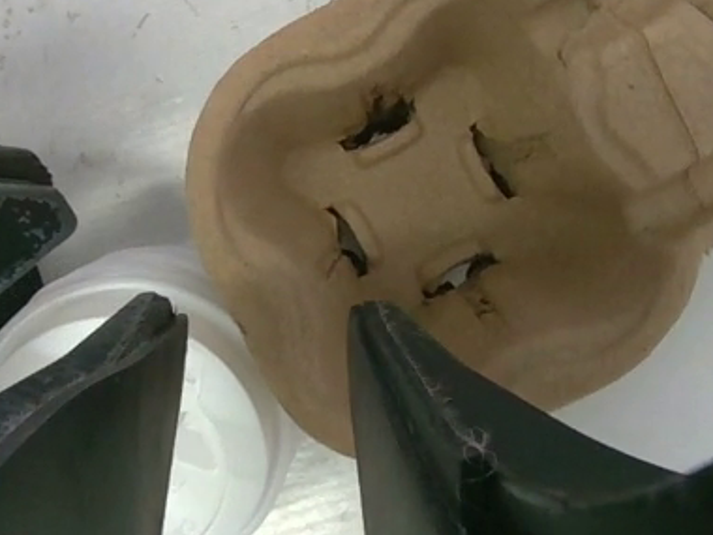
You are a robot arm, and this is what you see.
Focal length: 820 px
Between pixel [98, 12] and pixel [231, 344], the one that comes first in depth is pixel [231, 344].
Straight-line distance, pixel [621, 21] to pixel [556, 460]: 13.2 cm.
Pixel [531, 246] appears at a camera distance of 21.5 cm.
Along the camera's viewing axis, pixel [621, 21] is 18.2 cm out.
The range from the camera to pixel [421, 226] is 23.4 cm.
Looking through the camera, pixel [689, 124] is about 18.4 cm away.
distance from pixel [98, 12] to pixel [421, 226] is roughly 13.3 cm
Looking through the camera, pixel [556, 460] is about 7.8 cm away.
